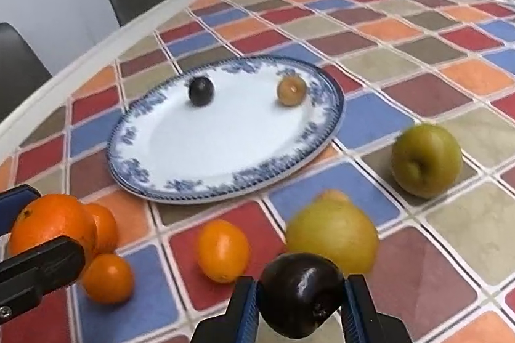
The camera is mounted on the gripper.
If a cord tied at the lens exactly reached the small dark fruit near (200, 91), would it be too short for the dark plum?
no
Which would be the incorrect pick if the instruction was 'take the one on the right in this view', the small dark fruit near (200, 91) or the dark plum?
the small dark fruit
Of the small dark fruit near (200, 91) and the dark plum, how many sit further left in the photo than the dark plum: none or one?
one
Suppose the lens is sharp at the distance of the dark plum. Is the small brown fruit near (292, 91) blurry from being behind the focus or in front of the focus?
behind the focus
